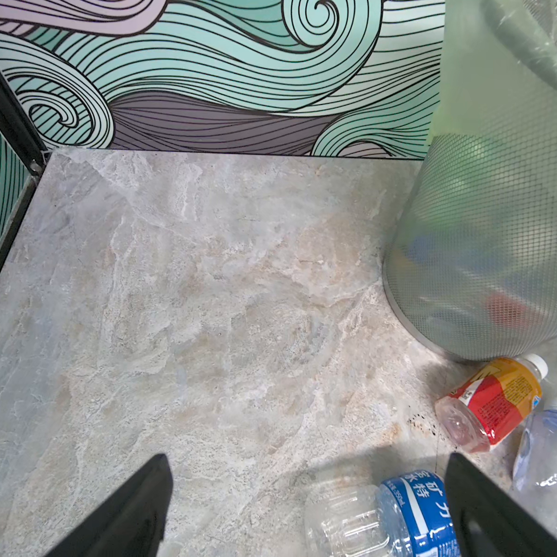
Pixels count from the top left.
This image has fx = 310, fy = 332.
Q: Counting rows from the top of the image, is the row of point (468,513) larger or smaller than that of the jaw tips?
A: Larger
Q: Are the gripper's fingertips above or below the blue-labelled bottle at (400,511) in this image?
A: Above
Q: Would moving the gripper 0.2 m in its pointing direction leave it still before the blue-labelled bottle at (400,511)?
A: No
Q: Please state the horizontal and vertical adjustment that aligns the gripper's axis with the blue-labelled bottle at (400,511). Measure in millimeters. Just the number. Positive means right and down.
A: [78, 194]
